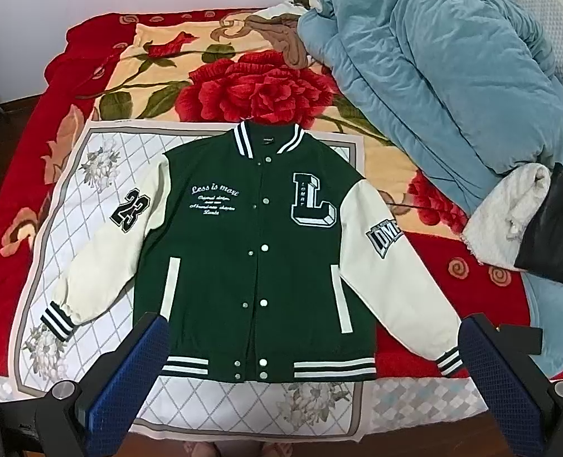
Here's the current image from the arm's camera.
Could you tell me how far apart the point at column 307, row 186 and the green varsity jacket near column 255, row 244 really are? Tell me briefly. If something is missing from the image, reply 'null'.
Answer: Roughly 0.190m in a straight line.
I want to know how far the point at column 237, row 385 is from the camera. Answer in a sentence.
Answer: I'd estimate 0.625m.
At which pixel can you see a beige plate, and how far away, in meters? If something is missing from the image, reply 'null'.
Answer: null
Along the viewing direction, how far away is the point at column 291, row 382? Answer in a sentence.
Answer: It's roughly 0.629m from the lens.
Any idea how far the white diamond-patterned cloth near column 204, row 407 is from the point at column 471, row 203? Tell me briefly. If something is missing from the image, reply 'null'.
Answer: 0.799m
